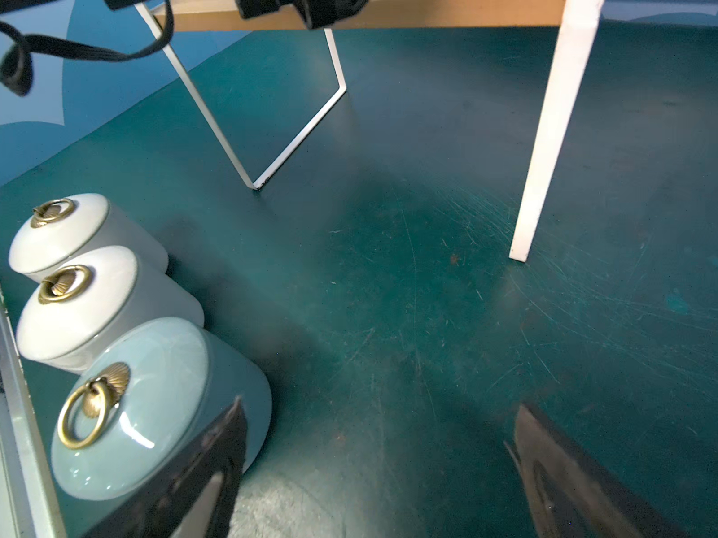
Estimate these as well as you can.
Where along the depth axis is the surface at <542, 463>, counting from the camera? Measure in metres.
0.082 m
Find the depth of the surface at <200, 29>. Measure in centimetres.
21.1 cm
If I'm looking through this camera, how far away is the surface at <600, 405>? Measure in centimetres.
17.6 cm
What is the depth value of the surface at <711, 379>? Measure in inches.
6.7 in
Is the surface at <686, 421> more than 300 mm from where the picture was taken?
no
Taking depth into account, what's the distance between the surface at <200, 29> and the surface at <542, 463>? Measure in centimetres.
29.3 cm
